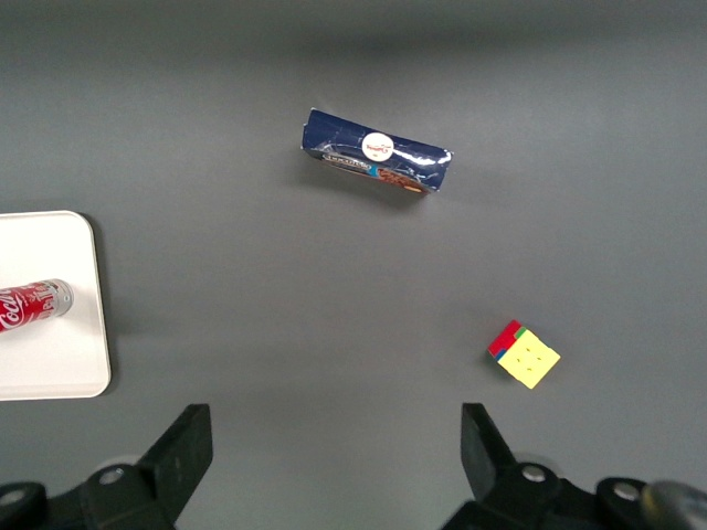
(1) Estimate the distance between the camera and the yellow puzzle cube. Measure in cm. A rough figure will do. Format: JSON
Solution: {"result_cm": 53}
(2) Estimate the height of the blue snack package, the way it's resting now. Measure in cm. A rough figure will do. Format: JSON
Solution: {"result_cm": 13}
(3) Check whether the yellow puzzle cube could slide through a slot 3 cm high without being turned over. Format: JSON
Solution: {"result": false}
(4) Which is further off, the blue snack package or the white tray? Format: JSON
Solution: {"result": "white tray"}
